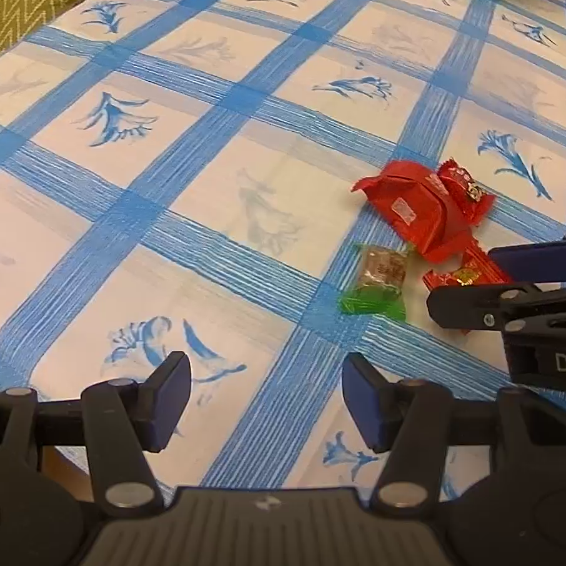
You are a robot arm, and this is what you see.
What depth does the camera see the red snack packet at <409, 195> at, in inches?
8.9 in, roughly.
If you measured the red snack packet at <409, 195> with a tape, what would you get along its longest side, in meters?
It comes to about 0.057 m.
